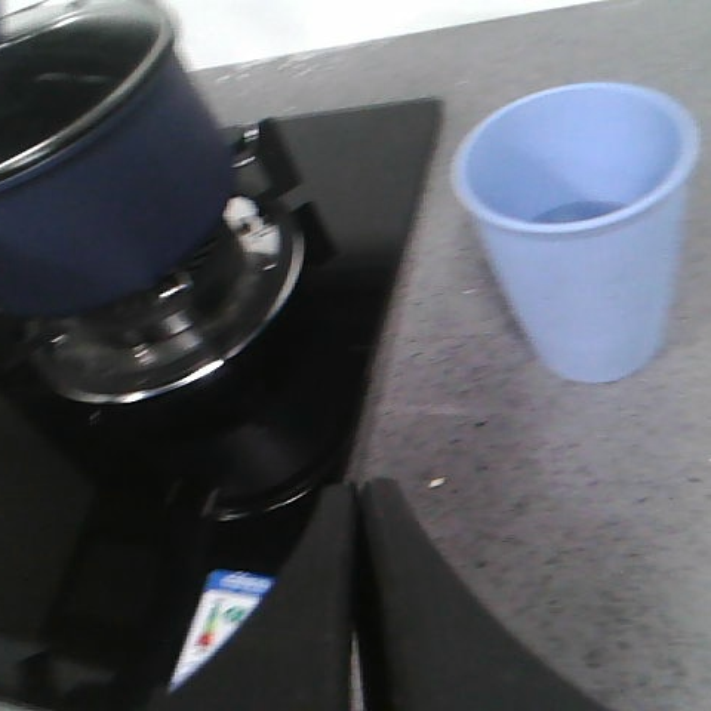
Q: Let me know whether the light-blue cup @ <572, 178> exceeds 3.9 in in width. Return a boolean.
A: false
